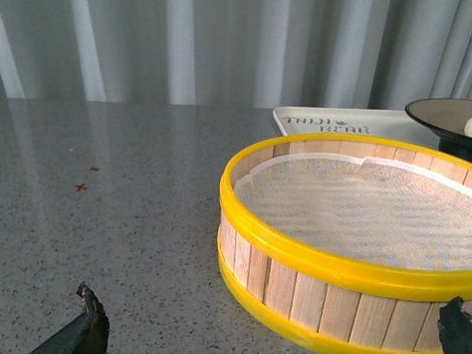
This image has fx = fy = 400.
### Which side would I find the yellow-rimmed steamer basket at pixel (357, 311) on relative to my fingers, left or right? Tell me briefly.
Right for the yellow-rimmed steamer basket at pixel (357, 311).

### The yellow-rimmed steamer basket at pixel (357, 311) is how far from the camera? Use centimeters. Tell me briefly.
Maybe 20.9 centimetres.

